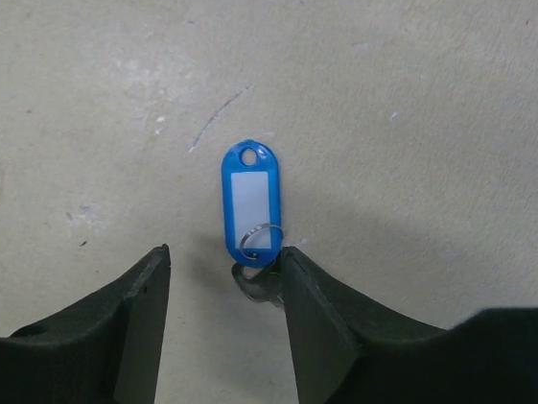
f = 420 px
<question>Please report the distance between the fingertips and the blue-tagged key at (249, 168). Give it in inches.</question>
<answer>I estimate 1.3 in.</answer>
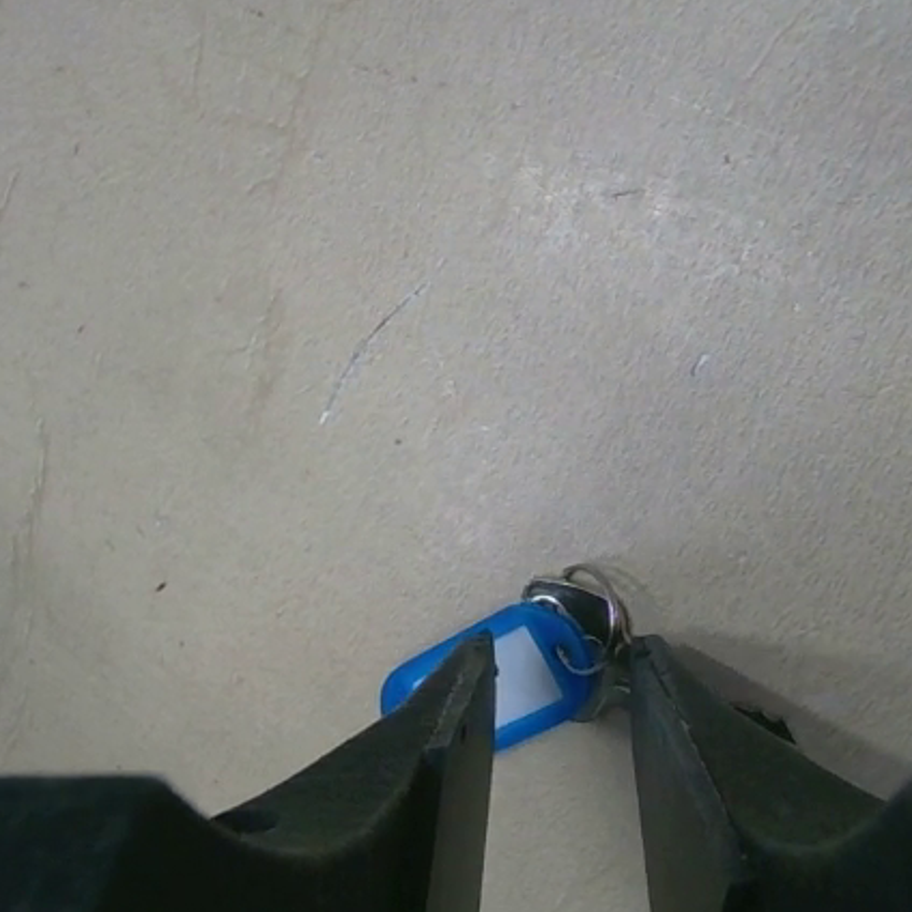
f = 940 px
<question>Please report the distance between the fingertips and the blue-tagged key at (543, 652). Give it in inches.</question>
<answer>I estimate 0.4 in.</answer>
